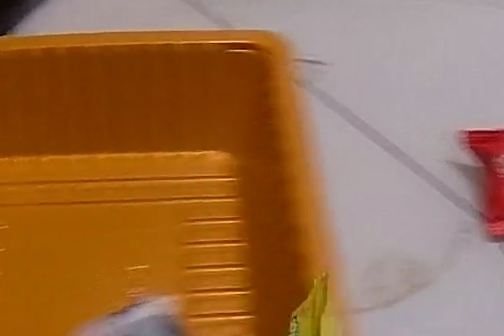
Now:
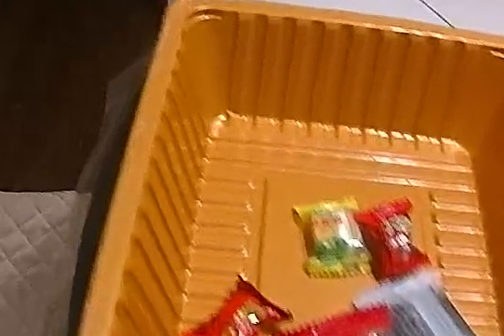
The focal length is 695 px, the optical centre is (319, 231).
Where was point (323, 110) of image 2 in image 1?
[73, 139]
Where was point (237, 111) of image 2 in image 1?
out of view
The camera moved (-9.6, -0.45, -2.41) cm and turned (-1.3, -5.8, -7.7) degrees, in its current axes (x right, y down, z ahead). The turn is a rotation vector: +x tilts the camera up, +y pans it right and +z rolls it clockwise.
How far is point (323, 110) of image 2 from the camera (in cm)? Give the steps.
In image 1: (73, 139)
Lens distortion: too large to triangulate
Estimated depth ≈ 41.2 cm
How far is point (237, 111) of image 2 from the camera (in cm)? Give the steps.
In image 1: out of view, so can't triangulate
Estimated depth ≈ 41.0 cm
